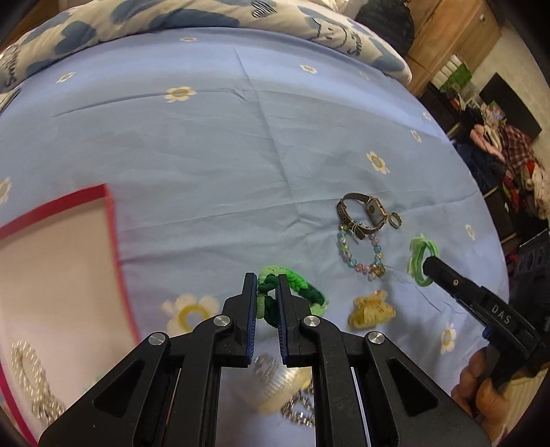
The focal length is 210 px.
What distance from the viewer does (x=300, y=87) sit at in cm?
34.6

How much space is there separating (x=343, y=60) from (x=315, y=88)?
407 millimetres

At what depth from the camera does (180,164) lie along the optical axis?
204 millimetres

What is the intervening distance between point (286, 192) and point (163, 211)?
0.13m

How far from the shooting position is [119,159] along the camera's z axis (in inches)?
7.33

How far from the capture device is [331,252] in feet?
0.68

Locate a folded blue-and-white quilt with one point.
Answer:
(206, 13)

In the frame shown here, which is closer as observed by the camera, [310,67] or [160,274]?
[160,274]

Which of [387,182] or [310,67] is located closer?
[387,182]

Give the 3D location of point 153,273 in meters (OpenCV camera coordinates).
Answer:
(-0.091, 0.038, 0.153)

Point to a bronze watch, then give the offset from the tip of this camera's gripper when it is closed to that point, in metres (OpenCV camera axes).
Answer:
(364, 211), offset (0.125, -0.053, 0.116)

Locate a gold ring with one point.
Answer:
(395,219)

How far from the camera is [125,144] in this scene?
196 millimetres

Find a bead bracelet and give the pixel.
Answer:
[361, 250]

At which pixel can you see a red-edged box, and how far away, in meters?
(113,240), 0.150 meters

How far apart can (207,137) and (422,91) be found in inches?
85.19

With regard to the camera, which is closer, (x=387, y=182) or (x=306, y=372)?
(x=306, y=372)

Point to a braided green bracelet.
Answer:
(303, 287)

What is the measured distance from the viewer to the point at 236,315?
8.3 centimetres

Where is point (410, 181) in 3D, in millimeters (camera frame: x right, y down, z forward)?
(268, -83, 319)

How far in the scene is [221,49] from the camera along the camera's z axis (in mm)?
358

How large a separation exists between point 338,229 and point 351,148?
15.7 cm

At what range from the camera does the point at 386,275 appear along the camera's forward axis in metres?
0.21
